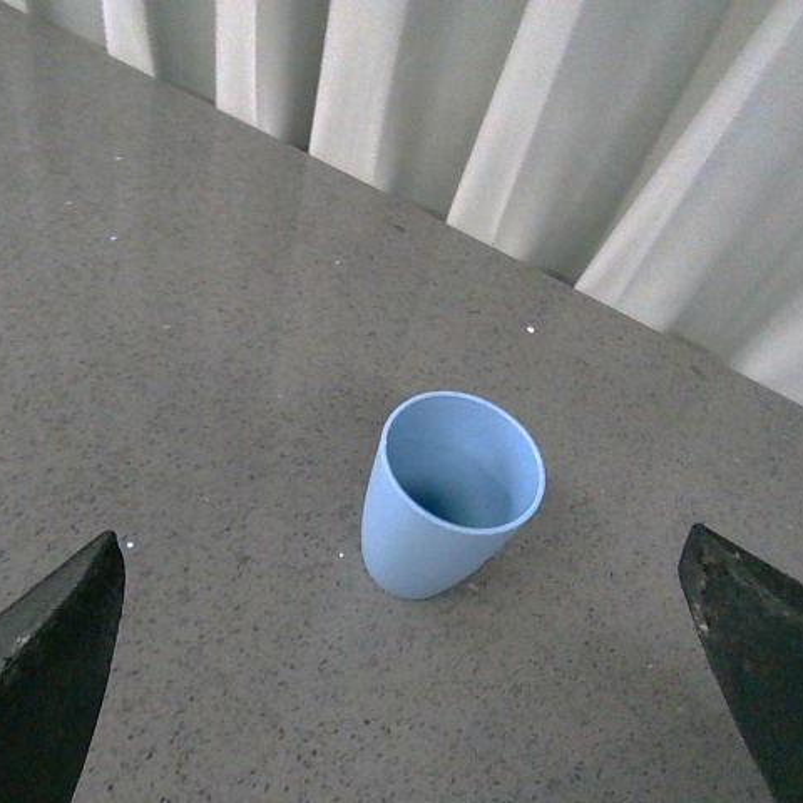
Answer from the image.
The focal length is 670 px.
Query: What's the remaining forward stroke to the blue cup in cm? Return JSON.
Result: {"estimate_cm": 21.4}
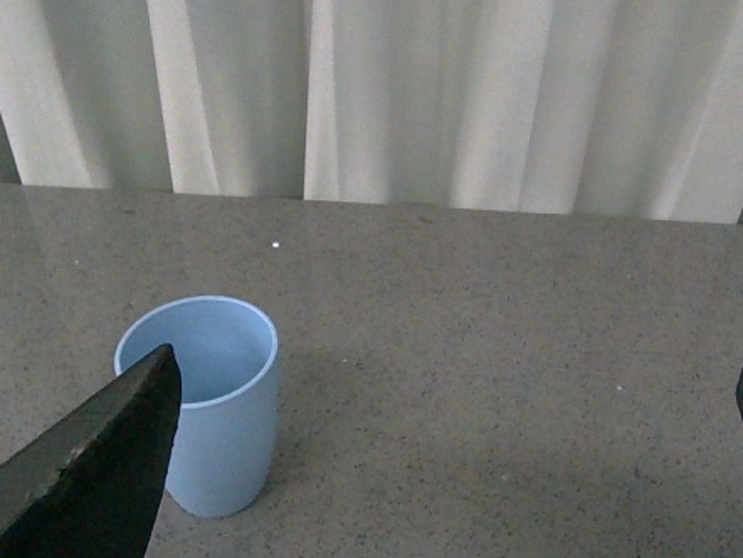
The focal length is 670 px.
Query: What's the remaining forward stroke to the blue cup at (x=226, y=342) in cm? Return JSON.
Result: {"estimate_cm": 22.0}
